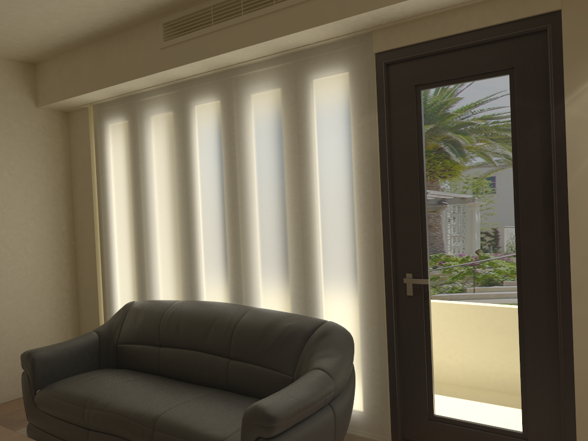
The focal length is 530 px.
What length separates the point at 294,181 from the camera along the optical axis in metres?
3.52

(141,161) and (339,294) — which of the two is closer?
(339,294)

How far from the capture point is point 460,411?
9.83 ft

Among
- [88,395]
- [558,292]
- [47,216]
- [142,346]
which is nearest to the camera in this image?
[558,292]

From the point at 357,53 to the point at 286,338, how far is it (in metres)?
1.78

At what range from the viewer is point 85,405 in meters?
3.26

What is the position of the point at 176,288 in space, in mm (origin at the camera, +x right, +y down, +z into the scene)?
(-950, 552, 4259)

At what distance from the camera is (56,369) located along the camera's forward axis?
3756mm

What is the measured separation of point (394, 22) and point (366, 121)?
58 cm

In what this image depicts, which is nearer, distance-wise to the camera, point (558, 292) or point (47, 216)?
point (558, 292)

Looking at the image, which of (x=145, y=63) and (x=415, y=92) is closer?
(x=415, y=92)

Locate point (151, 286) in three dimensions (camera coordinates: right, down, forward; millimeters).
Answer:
(-1201, 561, 4443)

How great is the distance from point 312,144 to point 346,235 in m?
0.63

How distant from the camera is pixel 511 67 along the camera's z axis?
2741 millimetres

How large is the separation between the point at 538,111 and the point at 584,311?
1.01m

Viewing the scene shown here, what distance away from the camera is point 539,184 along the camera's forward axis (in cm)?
267

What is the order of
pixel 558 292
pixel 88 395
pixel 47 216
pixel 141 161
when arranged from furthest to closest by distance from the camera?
pixel 47 216 > pixel 141 161 > pixel 88 395 > pixel 558 292

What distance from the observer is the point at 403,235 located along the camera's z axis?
312cm

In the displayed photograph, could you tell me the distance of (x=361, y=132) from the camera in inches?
126

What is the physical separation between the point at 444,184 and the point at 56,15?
291 cm

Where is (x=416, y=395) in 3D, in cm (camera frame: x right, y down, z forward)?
(72, 103, 311)

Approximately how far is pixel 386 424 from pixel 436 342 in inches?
23.8

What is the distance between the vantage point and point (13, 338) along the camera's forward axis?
464 cm
